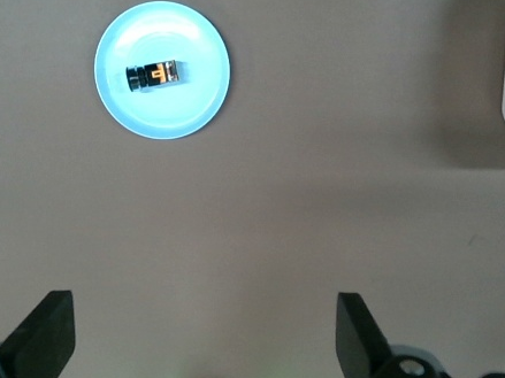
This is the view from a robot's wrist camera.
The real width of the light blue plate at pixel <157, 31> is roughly 0.184 metres.
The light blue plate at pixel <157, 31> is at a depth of 0.605 metres.
